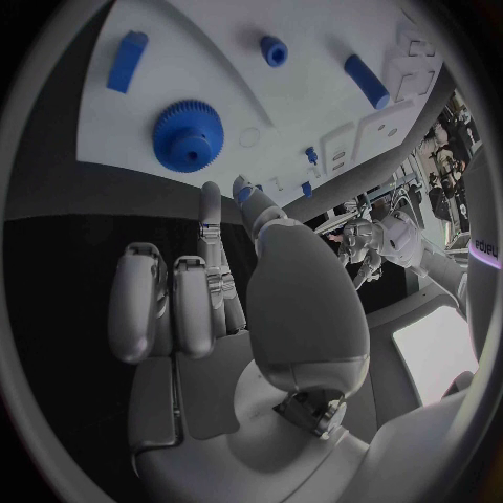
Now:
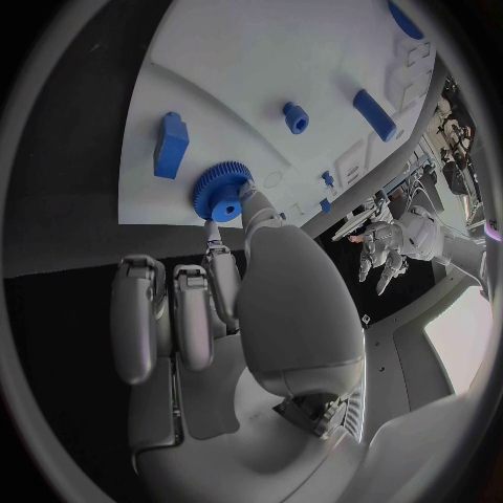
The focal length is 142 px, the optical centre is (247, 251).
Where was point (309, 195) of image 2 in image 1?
[290, 171]
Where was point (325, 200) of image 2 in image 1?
[307, 184]
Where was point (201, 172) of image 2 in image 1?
[165, 106]
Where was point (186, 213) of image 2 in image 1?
[146, 156]
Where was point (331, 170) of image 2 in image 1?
[316, 147]
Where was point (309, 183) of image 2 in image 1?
[291, 157]
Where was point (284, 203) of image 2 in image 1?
[262, 174]
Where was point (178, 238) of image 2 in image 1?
[141, 190]
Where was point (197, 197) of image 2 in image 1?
[157, 134]
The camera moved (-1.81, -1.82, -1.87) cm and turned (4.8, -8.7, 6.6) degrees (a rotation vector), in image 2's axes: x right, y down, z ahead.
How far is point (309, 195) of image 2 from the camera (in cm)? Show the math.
Same point in image 1: (290, 171)
Lens distortion: too large to triangulate
Estimated depth: about 22.8 cm
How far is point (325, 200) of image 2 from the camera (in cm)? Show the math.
Same point in image 1: (307, 184)
Lens distortion: too large to triangulate
Estimated depth: about 27.0 cm
